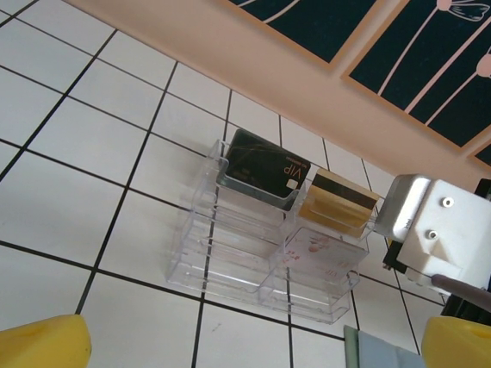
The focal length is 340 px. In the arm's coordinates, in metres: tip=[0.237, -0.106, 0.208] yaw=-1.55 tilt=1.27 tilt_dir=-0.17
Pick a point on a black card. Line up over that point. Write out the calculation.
Black card: pixel (259, 164)
Going straight down, the gripper lands: below the picture
Offset right in the picture ≈ 0.063 m
Offset up in the picture ≈ 0.211 m
Picture right, in the arm's axes = (cos(yaw), sin(yaw)) = (cos(-1.55), sin(-1.55)) = (0.021, -1.000)
Picture up, in the arm's axes = (-sin(yaw), cos(yaw)) = (1.000, 0.021)
Move = offset right × picture right + offset up × picture up = 0.063 × (0.021, -1.000) + 0.211 × (1.000, 0.021) = (0.212, -0.059) m
Goal = tip + move = (0.237, -0.106) + (0.212, -0.059) = (0.449, -0.165) m
Distance to move = √(0.212² + (-0.059)²) = 0.220 m
Lined up already (within 0.02 m)? 0.220 ≥ 0.02, so no
